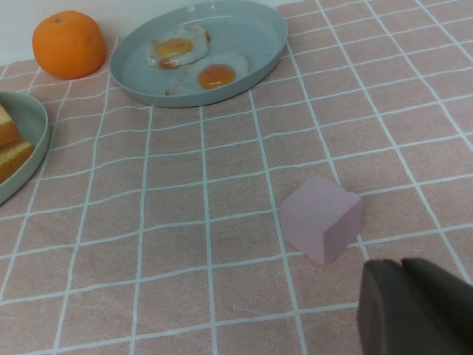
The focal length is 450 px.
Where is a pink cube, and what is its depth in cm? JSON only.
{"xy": [321, 208], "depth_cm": 25.6}
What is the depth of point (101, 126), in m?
0.421
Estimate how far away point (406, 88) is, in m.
0.374
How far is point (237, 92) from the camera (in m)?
0.410
